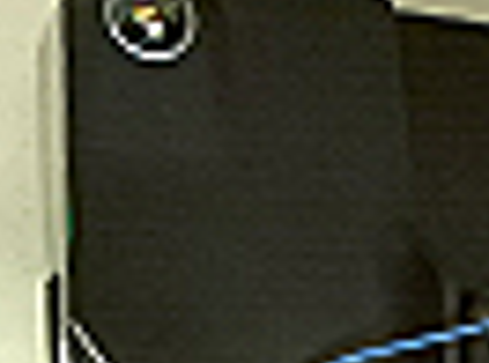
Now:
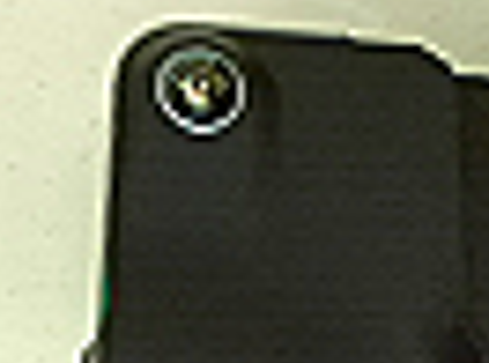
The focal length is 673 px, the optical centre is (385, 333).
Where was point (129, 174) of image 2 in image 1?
[83, 97]
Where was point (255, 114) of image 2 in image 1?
[208, 38]
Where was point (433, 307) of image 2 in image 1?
[388, 226]
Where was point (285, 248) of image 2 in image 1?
[244, 171]
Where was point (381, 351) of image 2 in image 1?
[342, 268]
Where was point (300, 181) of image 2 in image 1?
[254, 106]
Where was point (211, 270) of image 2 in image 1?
[172, 193]
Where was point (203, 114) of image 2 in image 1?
[155, 38]
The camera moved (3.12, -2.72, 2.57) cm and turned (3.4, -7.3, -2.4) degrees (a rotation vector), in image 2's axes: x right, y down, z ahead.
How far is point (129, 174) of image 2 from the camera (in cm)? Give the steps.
Match in image 1: (83, 97)
Lens distortion: small
Corrected for the turn = (83, 97) rotated by (-3.4, 7.3, 2.4) degrees = (194, 141)
Shift in x = 194 - 129 = 65 px
Pixels from centre = 194 - 385 = -191 px
Depth = (focal length * move right - pixels from centre * move ahead) / shift = (673 * 3.12 - (-191) * 2.57) / 65 = (2099.76 - (-490.87)) / 65 = 2590.63 / 65 = 39.9 cm
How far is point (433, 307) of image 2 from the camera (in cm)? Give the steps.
Match in image 1: (388, 226)
Lens distortion: small
Corrected for the turn = (388, 226) rotated by (-3.4, 7.3, 2.4) degrees = (478, 268)
Shift in x = 478 - 433 = 45 px
Pixels from centre = 478 - 385 = 93 px
Depth = (focal length * move right - pixels from centre * move ahead) / shift = (673 * 3.12 - 93 * 2.57) / 45 = (2099.76 - 239.01) / 45 = 1860.75 / 45 = 41.4 cm
